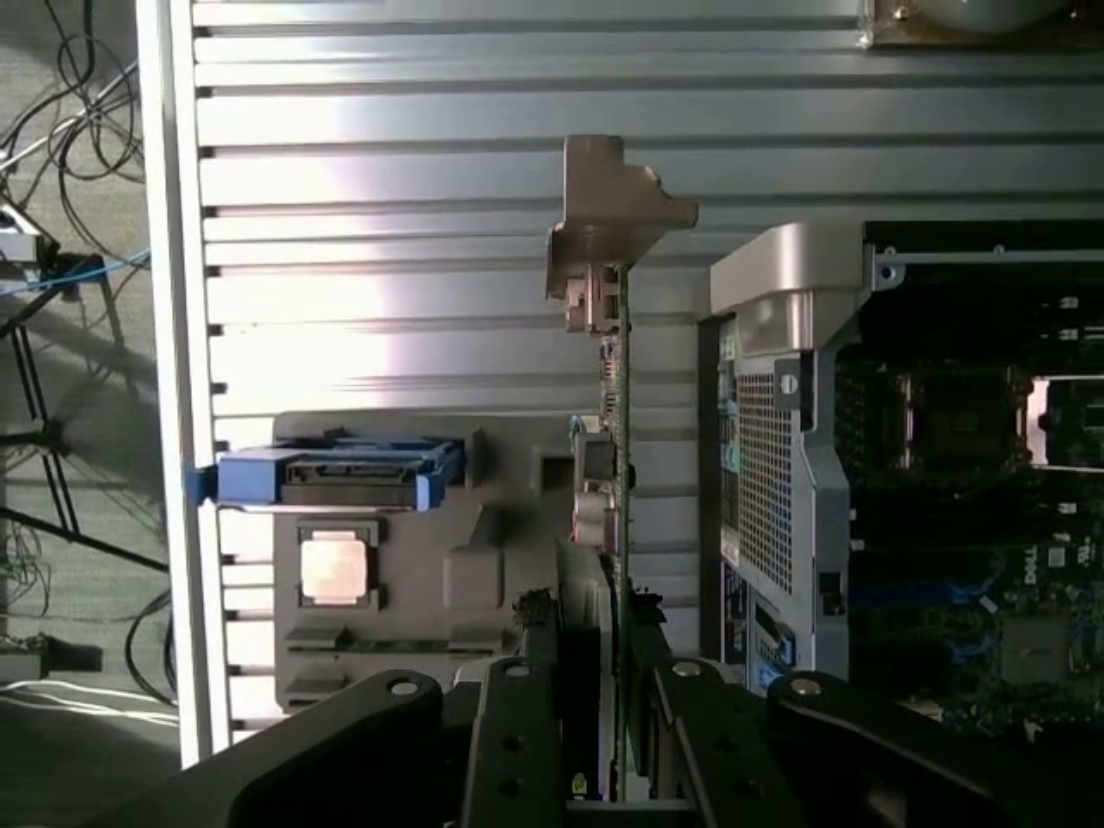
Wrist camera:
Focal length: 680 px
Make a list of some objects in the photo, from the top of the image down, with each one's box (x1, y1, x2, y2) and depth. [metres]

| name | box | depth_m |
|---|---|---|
| black cable | [45, 0, 135, 179] | 1.290 |
| black cable | [47, 36, 143, 183] | 1.296 |
| black cable | [0, 88, 143, 209] | 1.295 |
| black cable | [48, 98, 138, 260] | 1.301 |
| black metal stand | [0, 285, 167, 571] | 1.291 |

